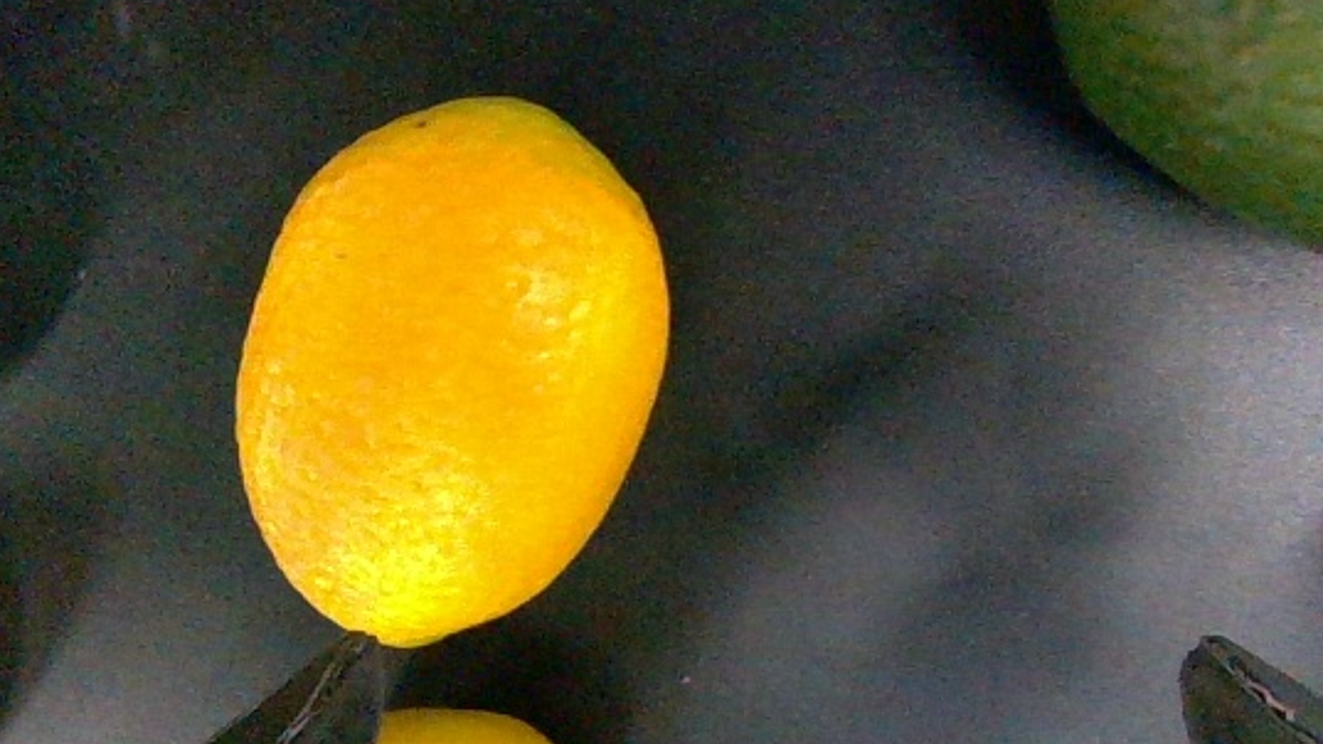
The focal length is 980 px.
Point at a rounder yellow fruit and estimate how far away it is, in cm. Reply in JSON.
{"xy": [452, 365], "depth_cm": 12.1}
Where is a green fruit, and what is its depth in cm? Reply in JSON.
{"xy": [1267, 11], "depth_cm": 9.2}
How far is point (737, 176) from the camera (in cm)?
15.6
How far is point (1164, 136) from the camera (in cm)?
11.2
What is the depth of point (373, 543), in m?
0.13
